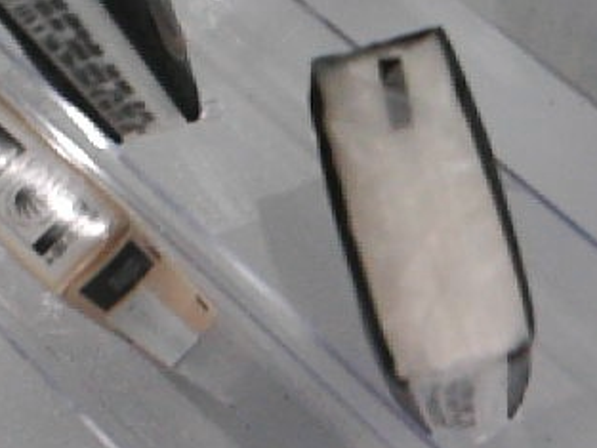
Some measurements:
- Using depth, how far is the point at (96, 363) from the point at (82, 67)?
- 12.2 cm
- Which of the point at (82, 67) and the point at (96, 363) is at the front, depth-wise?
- The point at (82, 67)
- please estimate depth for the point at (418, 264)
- 13.8 cm
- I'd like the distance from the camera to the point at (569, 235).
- 29.0 cm
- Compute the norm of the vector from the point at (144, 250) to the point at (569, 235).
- 13.8 cm
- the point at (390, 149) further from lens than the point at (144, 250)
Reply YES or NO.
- NO
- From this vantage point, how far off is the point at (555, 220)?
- 29.2 cm
